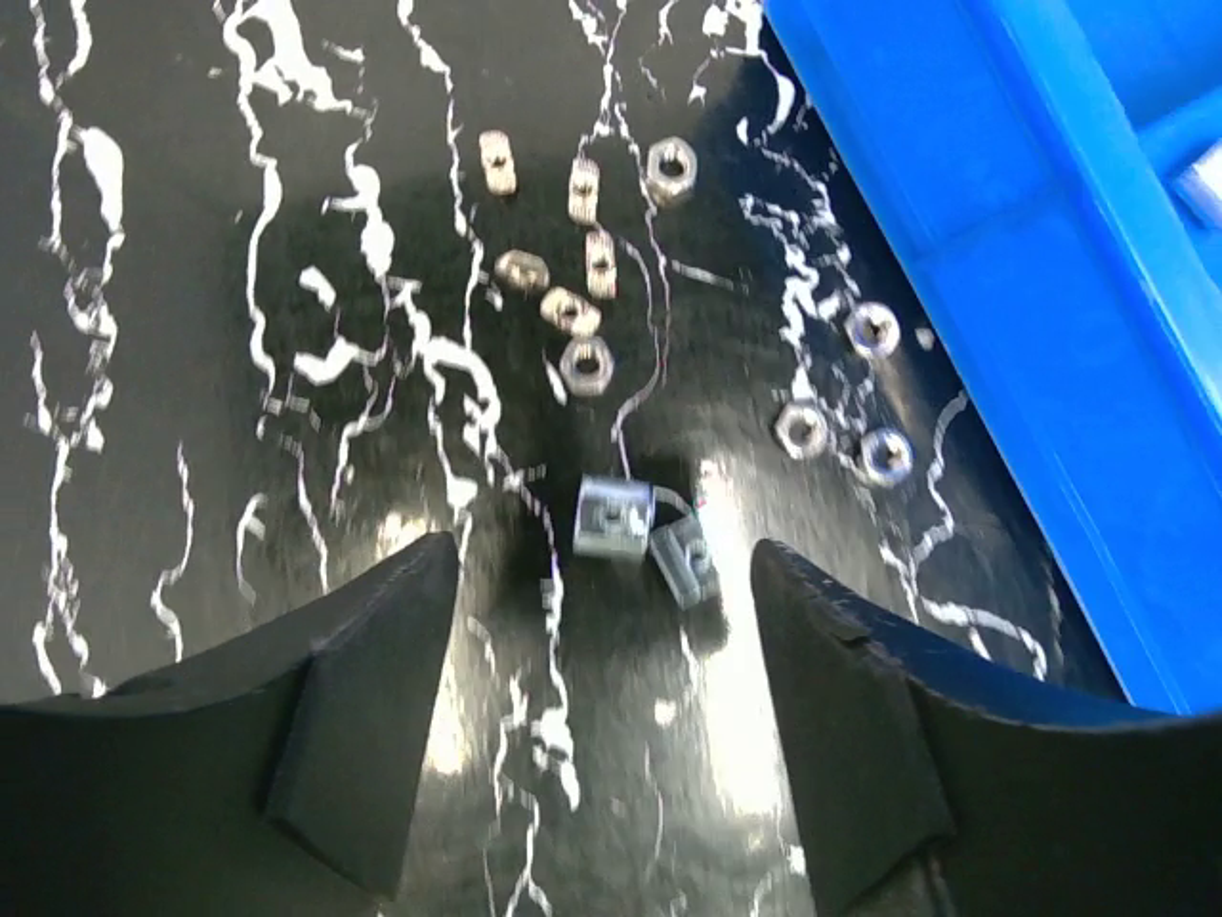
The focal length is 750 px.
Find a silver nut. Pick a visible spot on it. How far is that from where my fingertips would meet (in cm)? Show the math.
Where the fingertips would meet: at (604, 562), depth ≈ 14.9 cm
Silver nut: at (673, 161), depth ≈ 20.1 cm
Forward = object depth - fingertip depth = 20.1 - 14.9 = 5.2 cm
Right of the fingertips ≈ 1.8 cm
Down from the fingertips ≈ -10.1 cm
Straight-line distance = √(forward² + right² + down²) = √(5.2² + 1.8² + (-10.1)²) = 11.5 cm
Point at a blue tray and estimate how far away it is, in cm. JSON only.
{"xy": [1016, 138], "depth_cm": 14.1}
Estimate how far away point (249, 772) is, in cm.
6.6
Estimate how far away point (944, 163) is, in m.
0.16
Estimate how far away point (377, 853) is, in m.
0.10
